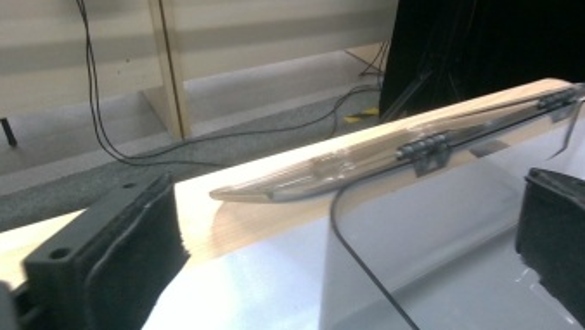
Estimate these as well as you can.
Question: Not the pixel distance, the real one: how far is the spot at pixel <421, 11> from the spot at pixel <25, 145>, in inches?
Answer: Roughly 58.3 in.

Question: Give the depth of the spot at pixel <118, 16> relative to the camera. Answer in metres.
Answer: Roughly 1.105 m.

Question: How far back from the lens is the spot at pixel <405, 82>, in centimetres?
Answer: Roughly 141.8 cm.

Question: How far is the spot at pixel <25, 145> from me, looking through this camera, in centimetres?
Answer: Roughly 140.2 cm.

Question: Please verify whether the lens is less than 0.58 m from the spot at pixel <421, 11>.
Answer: No.

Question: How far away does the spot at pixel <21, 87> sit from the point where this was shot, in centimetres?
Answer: Roughly 108.4 cm.

